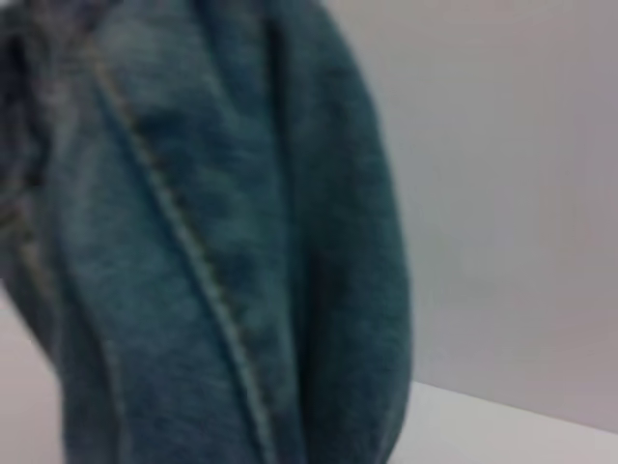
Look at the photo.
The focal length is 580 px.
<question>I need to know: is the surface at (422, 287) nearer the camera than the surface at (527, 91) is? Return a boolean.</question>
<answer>False</answer>
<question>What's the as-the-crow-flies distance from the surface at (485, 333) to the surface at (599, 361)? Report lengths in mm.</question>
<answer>68</answer>
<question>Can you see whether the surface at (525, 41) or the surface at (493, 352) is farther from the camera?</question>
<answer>surface at (493, 352)</answer>
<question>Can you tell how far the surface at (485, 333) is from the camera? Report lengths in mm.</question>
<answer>390</answer>
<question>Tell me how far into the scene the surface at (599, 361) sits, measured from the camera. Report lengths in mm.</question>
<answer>359</answer>
